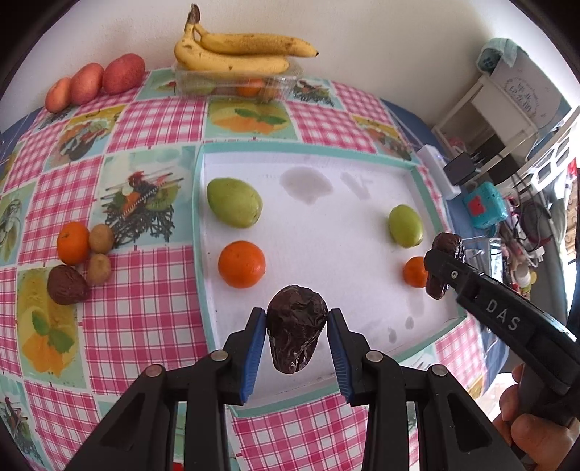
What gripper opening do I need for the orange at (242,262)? 1.4 inches.
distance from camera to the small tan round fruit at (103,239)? 5.2 inches.
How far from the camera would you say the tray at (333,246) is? 8.4 inches.
